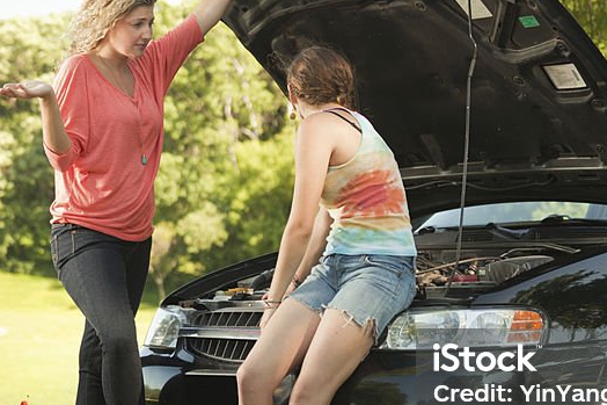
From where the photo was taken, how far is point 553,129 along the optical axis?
6099 millimetres

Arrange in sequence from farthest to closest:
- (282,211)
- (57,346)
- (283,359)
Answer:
1. (282,211)
2. (57,346)
3. (283,359)

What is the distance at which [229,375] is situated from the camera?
5.57 m

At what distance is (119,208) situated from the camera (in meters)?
5.78

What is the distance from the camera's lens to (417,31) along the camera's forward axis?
19.7 feet

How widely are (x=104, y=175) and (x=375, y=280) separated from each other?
1246 millimetres

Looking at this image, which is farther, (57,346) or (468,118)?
(57,346)

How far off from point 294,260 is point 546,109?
1345 mm

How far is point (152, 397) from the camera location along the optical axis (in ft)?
19.3

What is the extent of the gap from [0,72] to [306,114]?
60626 mm

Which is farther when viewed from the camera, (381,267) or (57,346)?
(57,346)

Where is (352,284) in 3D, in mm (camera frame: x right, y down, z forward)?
(181, 302, 5256)

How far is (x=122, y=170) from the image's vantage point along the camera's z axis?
19.0ft

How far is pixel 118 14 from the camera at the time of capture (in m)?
5.76

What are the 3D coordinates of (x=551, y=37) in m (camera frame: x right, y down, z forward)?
(0.94, -0.62, 5.47)

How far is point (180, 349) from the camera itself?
233 inches

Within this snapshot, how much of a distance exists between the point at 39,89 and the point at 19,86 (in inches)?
4.4

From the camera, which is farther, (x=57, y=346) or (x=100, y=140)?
(x=57, y=346)

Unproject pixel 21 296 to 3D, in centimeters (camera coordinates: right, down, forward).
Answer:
(-1290, 429, 6550)

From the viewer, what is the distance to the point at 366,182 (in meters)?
5.38

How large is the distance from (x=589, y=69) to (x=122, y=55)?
186 centimetres

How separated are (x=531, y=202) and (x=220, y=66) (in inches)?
2161

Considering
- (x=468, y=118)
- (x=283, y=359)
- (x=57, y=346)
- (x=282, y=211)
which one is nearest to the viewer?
(x=283, y=359)
